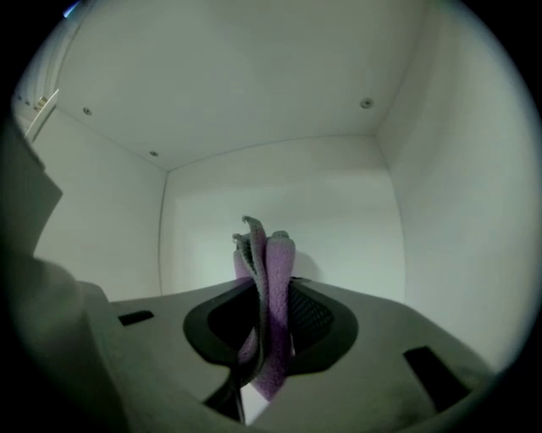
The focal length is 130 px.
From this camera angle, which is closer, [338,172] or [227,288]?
[227,288]

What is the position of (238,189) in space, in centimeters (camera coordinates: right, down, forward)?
(-4.7, -3.6, 17.7)

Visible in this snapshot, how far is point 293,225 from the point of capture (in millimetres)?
153

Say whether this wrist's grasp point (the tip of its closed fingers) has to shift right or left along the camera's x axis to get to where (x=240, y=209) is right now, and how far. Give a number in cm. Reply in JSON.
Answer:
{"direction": "left", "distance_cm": 3.6}

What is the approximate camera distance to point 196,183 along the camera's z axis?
0.198 meters

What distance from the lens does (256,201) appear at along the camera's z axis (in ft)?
0.550

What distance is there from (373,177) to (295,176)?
0.344 feet

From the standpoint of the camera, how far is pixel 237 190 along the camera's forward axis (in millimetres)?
177

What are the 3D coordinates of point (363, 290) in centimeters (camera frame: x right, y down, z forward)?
(11.1, 9.1, 12.1)

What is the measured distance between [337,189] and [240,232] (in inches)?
5.34

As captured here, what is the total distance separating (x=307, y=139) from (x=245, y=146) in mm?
95

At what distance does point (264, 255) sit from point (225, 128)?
165mm

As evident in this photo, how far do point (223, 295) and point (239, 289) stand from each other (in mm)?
13

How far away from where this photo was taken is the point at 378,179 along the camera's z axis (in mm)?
138

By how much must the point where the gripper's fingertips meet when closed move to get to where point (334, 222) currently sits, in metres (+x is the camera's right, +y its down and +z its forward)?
(0.082, -0.044, 0.036)

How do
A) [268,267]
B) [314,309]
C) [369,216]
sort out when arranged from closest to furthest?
[314,309] < [268,267] < [369,216]

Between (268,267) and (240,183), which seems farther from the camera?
(240,183)

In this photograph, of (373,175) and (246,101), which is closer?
(246,101)

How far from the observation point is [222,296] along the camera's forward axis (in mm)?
67

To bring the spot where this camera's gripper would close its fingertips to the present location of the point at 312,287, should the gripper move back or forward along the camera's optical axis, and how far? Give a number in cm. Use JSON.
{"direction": "back", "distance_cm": 2.5}

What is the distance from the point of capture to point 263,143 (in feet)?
0.586

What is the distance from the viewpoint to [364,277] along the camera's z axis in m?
0.124

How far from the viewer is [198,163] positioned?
205mm

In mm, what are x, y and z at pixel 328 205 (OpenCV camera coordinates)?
(69, -12, 148)

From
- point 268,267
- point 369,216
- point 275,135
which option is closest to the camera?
point 268,267

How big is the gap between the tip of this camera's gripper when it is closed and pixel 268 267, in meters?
0.018

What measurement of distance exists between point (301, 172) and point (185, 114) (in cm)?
16.4
